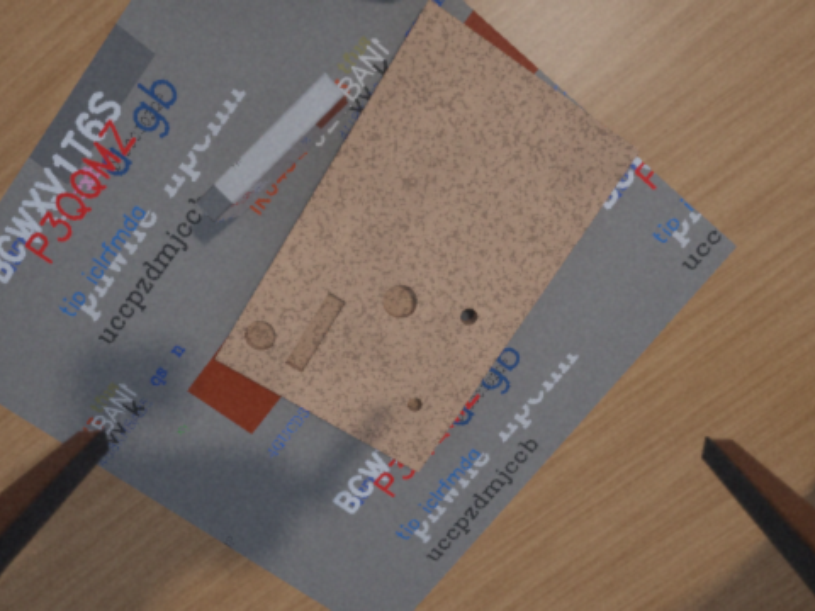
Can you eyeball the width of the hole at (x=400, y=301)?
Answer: Roughly 17 mm
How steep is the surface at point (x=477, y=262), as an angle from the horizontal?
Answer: Roughly 0°
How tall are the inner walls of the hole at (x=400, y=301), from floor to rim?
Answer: Roughly 7 mm
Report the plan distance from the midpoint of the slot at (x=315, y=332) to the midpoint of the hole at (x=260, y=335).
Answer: Roughly 26 mm
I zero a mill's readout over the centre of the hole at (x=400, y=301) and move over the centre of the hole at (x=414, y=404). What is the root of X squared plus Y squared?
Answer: Roughly 53 mm
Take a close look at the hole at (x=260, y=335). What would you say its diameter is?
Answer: Roughly 15 mm
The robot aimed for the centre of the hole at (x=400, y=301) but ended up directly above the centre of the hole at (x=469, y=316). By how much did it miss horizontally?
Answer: Roughly 34 mm
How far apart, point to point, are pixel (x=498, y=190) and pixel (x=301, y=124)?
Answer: Roughly 96 mm
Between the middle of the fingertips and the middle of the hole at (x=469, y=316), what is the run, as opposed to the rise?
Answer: Roughly 44 mm
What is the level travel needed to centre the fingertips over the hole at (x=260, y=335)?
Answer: Roughly 66 mm
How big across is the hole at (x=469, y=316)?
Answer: Roughly 9 mm
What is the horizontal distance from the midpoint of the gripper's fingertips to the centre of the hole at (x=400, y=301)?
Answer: Roughly 13 mm
